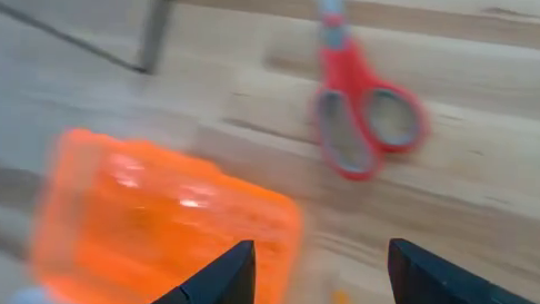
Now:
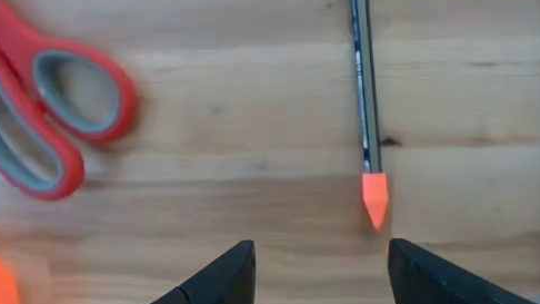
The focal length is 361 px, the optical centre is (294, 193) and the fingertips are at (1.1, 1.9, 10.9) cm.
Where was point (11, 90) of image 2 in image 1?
[348, 107]
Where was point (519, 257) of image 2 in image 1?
out of view
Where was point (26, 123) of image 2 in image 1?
[351, 129]
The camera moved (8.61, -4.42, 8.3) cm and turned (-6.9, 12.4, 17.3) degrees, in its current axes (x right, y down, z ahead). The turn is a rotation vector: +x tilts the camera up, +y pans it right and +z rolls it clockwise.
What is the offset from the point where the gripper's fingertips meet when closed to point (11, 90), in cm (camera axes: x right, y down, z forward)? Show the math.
Match in image 1: (348, 107)
Lens distortion: small
Corrected for the turn = (348, 107) rotated by (6.9, -12.4, -17.3) degrees = (235, 59)
Disparity in x = 235 - 11 = 224 px
Pixels from centre = 235 - 294 = -59 px
Depth = (focal length * move right - pixels from centre * move ahead) / disparity = (361 * 8.61 - (-59) * 8.3) / 224 = (3108.21 - (-489.7)) / 224 = 3597.91 / 224 = 16.1 cm
Right of the camera ≈ -12.8 cm
Down from the camera ≈ -4.6 cm
Offset = (right, down, depth) - fingertips = (-12.8, -4.6, 16.1) - (1.1, 1.9, 10.9) = (-13.9, -6.5, 5.2) cm
Would the fingertips close on that exact spot? no
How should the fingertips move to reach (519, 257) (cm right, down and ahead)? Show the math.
Match in image 1: out of view, so can't triangulate
Estimated depth ≈ 16.9 cm
Right of the camera = (x - centre x) * depth / focal length = (519 - 294) * 16.9 / 361 = 10.5 cm
Down from the camera = (y - centre y) * depth / focal length = (257 - 193) * 16.9 / 361 = 3.0 cm
Offset = (right, down, depth) - fingertips = (10.5, 3.0, 16.9) - (1.1, 1.9, 10.9) = (9.4, 1.1, 6.0) cm
Would the fingertips close on that exact spot? no
